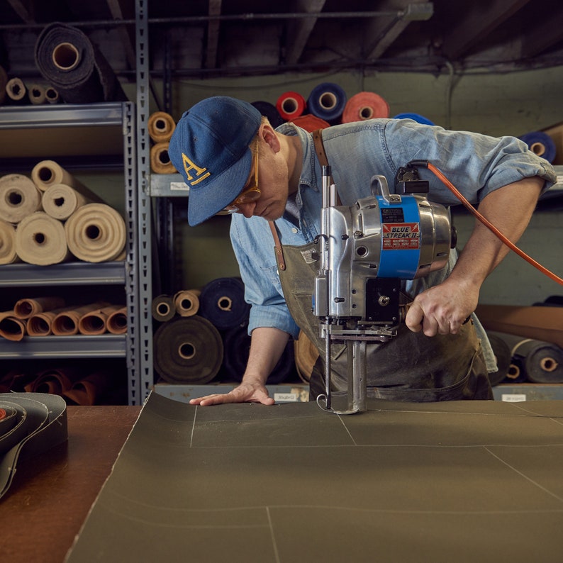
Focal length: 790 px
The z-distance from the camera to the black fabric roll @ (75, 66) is 2.15 m.
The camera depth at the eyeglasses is 1.58 m.
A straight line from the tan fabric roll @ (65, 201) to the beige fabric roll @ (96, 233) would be 0.14 m long.
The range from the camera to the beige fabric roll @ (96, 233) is 2.34 m.
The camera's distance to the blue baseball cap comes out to 1.55 m.
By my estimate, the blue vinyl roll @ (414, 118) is 2.32 m from the camera.
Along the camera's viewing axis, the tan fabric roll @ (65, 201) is 2.26 m out.
